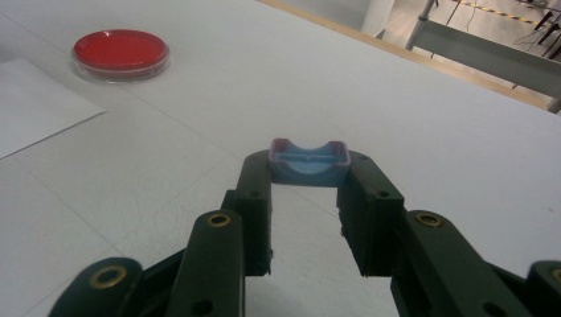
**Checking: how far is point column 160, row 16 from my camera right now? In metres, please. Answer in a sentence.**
Point column 160, row 16 has a depth from the camera of 0.357 metres.

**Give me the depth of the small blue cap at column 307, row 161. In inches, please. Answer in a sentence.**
The small blue cap at column 307, row 161 is at a depth of 3.3 inches.

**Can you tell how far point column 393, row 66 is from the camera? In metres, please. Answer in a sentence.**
The depth of point column 393, row 66 is 0.355 metres.

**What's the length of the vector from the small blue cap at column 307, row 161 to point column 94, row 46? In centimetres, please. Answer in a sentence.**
The actual distance between the small blue cap at column 307, row 161 and point column 94, row 46 is close to 26.6 centimetres.

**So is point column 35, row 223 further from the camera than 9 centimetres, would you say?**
yes

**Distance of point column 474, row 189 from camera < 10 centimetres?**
no

